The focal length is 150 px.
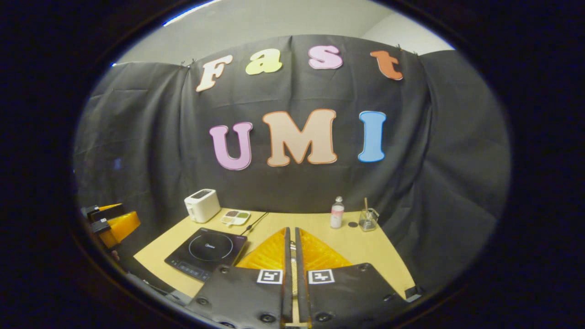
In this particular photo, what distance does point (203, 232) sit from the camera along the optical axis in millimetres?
525

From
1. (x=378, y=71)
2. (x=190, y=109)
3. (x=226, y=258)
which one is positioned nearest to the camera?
(x=226, y=258)

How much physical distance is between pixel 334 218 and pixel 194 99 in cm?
119.8

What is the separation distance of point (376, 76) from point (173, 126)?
1.349m

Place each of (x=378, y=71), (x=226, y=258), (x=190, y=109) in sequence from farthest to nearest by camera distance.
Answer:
(x=190, y=109) > (x=378, y=71) > (x=226, y=258)

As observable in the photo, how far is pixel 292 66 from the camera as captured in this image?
66.0cm

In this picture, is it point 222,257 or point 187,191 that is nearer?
point 222,257

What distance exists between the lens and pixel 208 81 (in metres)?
0.709

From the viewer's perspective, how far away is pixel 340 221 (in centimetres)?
66.9

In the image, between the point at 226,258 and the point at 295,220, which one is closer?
the point at 226,258

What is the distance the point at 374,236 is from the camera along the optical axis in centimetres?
54.6

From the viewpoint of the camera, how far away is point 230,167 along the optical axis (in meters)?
0.816

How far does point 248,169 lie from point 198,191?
402mm

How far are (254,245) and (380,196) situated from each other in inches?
30.34

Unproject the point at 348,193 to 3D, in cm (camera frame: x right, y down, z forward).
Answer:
(32.0, 16.8, 80.0)

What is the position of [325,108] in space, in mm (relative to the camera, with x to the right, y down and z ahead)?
(171, -360, 709)

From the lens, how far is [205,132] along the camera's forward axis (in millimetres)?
769

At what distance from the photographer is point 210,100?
2.405ft

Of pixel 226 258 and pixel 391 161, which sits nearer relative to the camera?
pixel 226 258

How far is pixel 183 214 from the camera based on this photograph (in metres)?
0.792

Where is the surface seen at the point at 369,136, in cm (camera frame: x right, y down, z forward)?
(41.6, -19.7, 71.1)

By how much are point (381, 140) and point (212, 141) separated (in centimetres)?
99.1

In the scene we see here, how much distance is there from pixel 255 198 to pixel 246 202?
2.77 inches
